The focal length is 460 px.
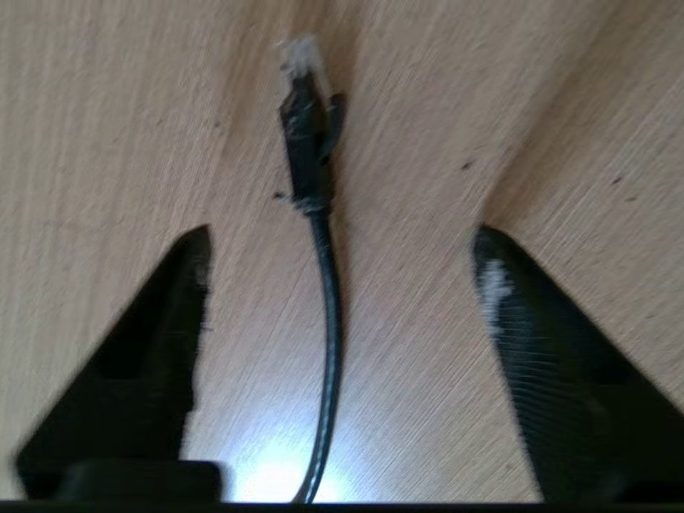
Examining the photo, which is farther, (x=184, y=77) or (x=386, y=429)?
(x=386, y=429)

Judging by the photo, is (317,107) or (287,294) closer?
(317,107)

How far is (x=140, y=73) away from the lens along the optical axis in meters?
0.124

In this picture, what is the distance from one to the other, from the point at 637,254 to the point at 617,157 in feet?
0.082

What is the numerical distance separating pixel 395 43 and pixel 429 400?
4.15 inches

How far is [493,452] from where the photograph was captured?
0.157 meters

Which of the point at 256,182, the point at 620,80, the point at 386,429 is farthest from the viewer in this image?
the point at 386,429

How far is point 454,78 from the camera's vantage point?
11.2 centimetres

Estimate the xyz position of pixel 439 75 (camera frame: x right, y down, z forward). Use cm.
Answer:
(2.3, -4.3, 11.2)

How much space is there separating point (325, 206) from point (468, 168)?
0.038 metres

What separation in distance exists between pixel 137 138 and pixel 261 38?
4.7 cm

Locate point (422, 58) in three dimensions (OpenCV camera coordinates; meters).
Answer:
(0.018, -0.046, 0.111)

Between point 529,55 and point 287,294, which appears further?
point 287,294

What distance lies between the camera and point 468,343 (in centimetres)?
13.9

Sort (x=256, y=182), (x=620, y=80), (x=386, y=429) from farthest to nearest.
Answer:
(x=386, y=429), (x=256, y=182), (x=620, y=80)

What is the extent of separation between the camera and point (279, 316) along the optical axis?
14.6 centimetres

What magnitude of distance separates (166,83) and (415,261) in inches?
3.31

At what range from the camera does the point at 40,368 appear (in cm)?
17.3

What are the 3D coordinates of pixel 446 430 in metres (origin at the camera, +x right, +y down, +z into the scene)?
(0.034, 0.058, 0.156)

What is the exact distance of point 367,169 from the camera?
0.407ft

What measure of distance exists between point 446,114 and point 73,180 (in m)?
0.113

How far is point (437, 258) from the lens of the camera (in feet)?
0.426

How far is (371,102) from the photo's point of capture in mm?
117
